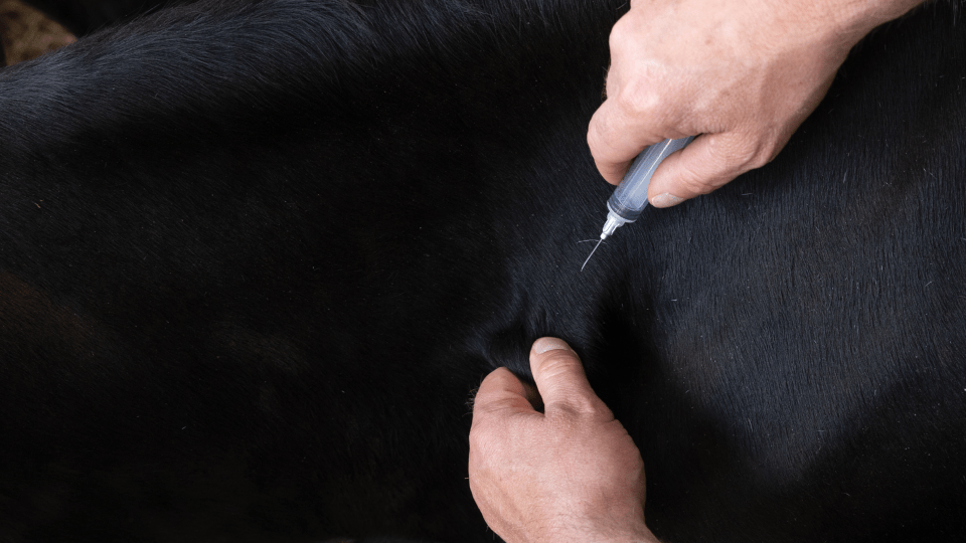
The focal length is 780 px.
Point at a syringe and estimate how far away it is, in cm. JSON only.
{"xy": [635, 188], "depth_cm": 47.7}
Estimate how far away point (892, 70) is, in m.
0.458
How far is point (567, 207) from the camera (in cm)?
52.2
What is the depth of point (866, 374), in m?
0.492
